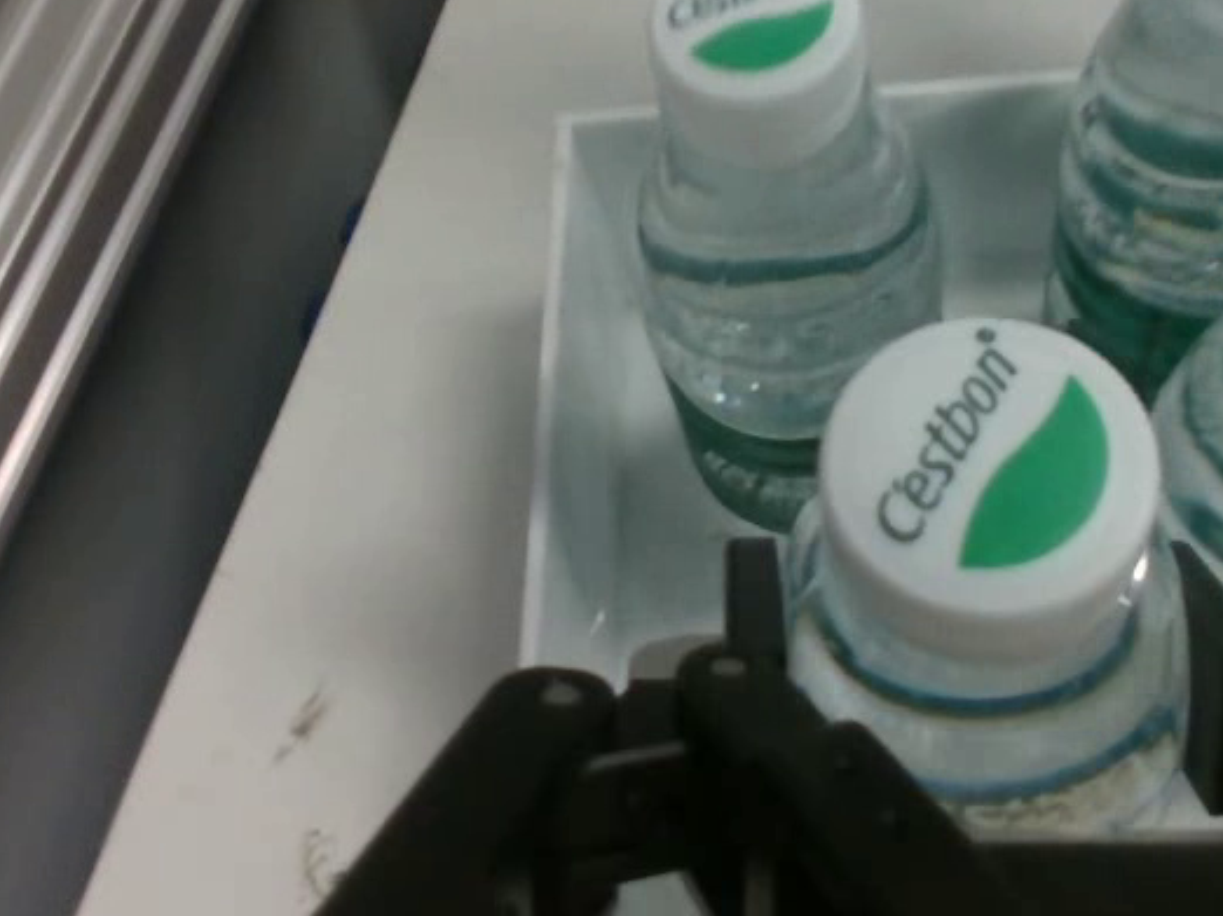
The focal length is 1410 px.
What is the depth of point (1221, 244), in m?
0.262
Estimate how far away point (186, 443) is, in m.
0.730
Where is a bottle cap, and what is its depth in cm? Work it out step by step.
Location: (755, 26)
Endpoints: (651, 57), (864, 42)
Size in the image = sqrt((864 - 651)^2 + (57 - 42)^2) = 214 px
Actual size ≈ 3.1 cm
Distance = focal length * actual size / size in the image = 1410 * 3.1 / 214 = 20.4 cm
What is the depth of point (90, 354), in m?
0.553
